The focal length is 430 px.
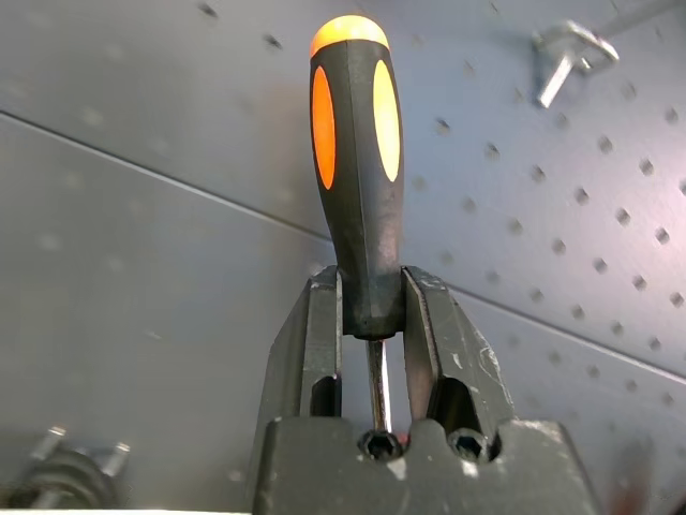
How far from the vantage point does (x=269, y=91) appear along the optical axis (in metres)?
0.162

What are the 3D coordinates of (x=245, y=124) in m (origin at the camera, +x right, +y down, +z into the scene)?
(-0.036, -0.051, 0.163)

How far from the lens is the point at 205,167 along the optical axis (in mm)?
162

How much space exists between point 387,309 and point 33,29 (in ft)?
0.501

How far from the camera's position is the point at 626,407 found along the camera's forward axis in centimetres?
21.9

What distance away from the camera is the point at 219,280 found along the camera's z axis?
0.557ft

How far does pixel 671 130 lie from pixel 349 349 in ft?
0.595

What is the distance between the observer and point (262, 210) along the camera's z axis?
0.168 metres

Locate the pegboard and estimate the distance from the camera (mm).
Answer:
[161,161], 159 mm

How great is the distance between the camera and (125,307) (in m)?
0.165

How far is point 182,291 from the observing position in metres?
0.168

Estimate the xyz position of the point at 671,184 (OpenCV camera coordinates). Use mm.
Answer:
(159, -36, 202)

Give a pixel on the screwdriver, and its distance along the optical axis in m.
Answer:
(355, 161), 0.112 m

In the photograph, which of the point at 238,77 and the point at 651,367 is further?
the point at 651,367

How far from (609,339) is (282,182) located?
17.7 cm

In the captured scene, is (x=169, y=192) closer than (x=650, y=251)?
Yes

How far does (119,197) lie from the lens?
0.520 feet
